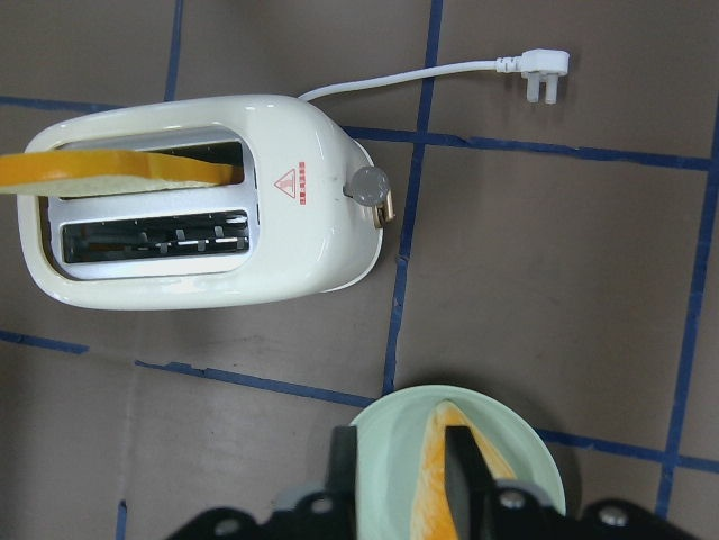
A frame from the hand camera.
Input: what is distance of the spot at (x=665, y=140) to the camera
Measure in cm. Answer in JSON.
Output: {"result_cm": 42.0}
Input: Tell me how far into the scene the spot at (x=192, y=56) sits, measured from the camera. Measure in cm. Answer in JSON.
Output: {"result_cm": 49.2}
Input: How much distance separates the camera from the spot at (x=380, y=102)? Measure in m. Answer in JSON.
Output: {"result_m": 0.461}
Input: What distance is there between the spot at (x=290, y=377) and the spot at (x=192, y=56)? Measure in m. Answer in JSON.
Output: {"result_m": 0.315}
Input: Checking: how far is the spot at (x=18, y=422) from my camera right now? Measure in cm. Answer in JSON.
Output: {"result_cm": 54.0}
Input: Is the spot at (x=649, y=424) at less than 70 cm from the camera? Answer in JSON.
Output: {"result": true}
